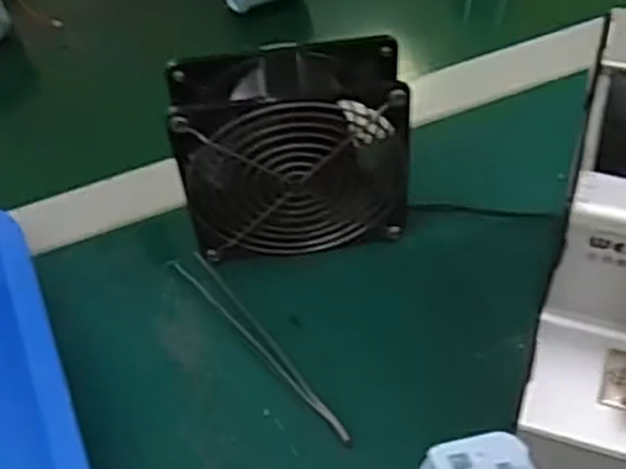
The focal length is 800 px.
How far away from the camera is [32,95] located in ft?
2.19

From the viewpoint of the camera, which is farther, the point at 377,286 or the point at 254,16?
the point at 254,16

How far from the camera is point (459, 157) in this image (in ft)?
1.65

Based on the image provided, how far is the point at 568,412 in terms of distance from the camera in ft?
1.03

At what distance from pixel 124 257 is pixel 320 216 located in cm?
11.8

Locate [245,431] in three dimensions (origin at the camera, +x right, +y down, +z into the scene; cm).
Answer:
(-3.4, 10.0, 40.8)

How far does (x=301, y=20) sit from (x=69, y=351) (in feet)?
1.15

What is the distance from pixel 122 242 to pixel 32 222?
0.06 m

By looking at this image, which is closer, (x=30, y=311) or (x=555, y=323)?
(x=555, y=323)

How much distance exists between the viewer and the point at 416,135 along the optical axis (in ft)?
1.65

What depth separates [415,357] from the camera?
43.0 cm

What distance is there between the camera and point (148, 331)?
0.43 meters

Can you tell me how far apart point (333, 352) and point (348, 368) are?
1.2 cm

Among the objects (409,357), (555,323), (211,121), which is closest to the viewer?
(555,323)

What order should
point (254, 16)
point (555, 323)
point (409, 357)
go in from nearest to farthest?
1. point (555, 323)
2. point (409, 357)
3. point (254, 16)

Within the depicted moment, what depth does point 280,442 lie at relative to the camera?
1.340 ft

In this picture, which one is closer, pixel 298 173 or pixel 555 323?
pixel 555 323

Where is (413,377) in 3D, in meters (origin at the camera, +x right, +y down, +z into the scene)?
(0.053, 0.075, 0.425)

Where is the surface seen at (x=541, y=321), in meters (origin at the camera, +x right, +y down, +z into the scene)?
(0.096, 0.037, 0.337)

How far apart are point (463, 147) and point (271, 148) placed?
0.15m

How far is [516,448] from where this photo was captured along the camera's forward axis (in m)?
0.24

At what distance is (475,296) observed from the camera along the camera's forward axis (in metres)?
0.44

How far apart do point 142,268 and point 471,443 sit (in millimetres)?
267
